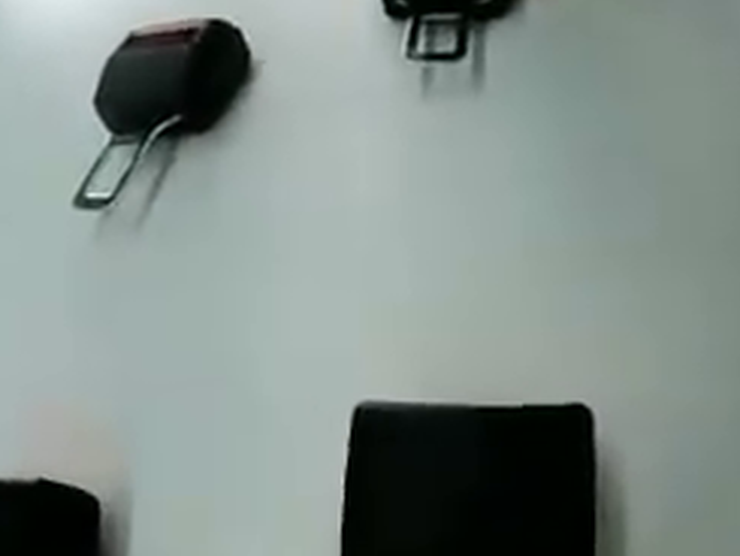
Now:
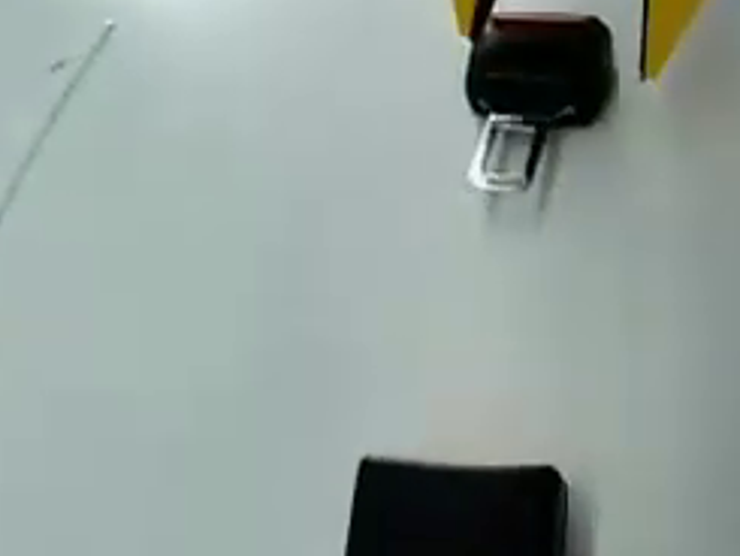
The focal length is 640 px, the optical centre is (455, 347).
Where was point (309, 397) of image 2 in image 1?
out of view
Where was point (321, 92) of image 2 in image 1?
[4, 151]
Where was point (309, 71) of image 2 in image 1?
[3, 130]
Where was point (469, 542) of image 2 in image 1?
out of view
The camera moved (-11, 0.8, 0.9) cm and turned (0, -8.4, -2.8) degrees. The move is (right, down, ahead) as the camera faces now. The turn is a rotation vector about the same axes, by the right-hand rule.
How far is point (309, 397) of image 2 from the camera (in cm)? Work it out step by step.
In image 1: out of view, so can't triangulate
Depth ≈ 18.8 cm
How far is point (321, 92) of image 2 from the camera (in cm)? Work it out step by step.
In image 1: (4, 151)
Lens distortion: too large to triangulate
Depth ≈ 24.8 cm
